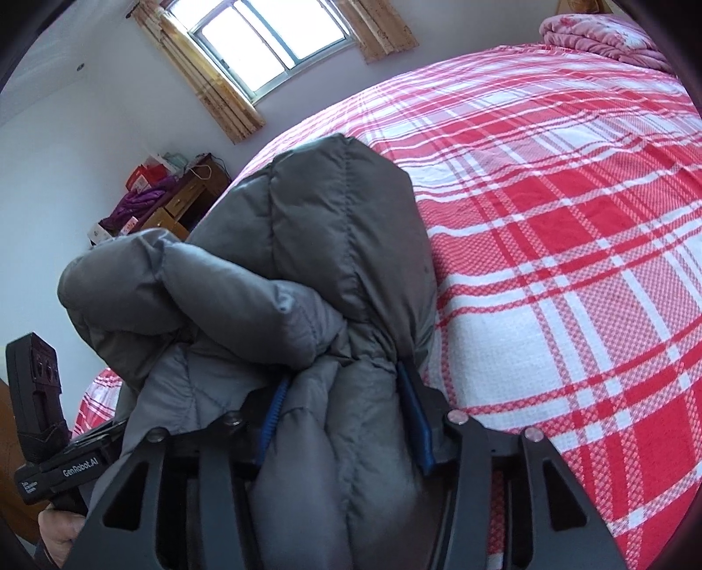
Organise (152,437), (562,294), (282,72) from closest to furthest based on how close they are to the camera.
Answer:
(152,437) < (562,294) < (282,72)

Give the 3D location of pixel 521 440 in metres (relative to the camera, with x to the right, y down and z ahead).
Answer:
(0.055, 0.044, 0.061)

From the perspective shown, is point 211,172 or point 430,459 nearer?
point 430,459

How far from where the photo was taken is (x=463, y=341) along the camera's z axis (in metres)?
0.107

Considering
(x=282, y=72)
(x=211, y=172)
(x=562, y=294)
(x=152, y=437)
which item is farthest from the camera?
(x=211, y=172)

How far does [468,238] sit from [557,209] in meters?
0.063

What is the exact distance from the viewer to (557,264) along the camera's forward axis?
0.331 ft

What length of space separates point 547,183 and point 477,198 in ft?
0.181

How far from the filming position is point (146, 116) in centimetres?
152.8

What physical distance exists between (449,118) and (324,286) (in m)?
0.310

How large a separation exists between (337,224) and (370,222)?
0.014 meters

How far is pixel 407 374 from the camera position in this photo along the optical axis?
0.099 m

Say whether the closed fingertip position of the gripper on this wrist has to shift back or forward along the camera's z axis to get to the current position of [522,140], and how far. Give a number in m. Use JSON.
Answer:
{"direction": "forward", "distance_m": 0.039}

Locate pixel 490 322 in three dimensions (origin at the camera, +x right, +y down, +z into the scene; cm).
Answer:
(6.5, 1.0, 10.6)

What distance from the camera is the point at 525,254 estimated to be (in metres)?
0.115

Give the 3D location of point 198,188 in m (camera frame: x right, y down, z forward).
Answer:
(-1.105, -0.852, 1.731)

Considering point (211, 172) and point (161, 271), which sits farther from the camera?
point (211, 172)

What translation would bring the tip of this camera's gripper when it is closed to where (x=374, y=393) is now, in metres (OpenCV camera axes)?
(0.011, -0.001, -0.033)

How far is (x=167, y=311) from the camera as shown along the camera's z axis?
10.0cm

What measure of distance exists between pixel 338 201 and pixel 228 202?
5.3cm

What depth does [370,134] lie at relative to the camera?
1.119 ft

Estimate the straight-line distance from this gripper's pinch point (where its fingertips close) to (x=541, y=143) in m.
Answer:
0.240

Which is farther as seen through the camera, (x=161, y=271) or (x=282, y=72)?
(x=282, y=72)

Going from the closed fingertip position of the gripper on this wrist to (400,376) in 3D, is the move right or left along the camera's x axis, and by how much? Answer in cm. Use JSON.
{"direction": "right", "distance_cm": 2.2}

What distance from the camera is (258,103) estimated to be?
1584 millimetres

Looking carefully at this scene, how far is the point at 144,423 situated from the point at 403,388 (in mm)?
114

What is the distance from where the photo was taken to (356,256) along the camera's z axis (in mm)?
106
